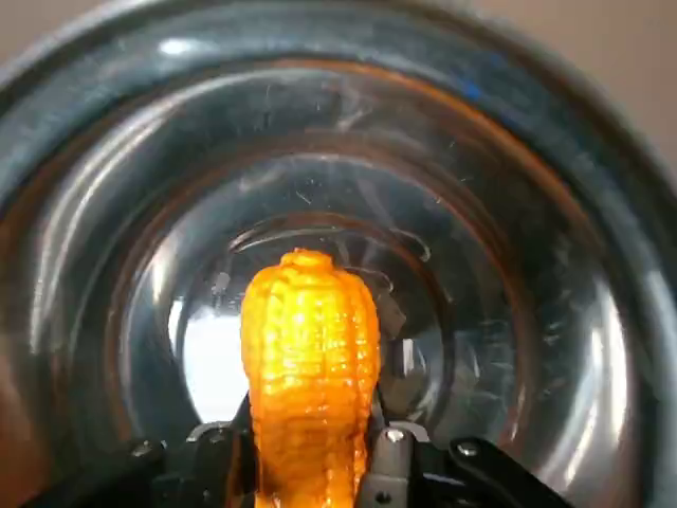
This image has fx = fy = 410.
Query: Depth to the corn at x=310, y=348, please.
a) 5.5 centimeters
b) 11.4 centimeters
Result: b
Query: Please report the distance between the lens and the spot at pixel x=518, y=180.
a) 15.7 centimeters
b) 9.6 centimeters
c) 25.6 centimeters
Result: a
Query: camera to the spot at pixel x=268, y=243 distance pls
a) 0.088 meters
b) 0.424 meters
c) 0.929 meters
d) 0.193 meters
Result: d
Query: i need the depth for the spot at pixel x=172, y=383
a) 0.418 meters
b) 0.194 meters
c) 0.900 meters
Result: b
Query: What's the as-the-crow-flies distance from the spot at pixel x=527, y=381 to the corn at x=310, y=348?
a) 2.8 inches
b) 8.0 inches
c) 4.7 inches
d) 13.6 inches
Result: c
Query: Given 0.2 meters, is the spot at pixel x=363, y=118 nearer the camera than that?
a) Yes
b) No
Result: a
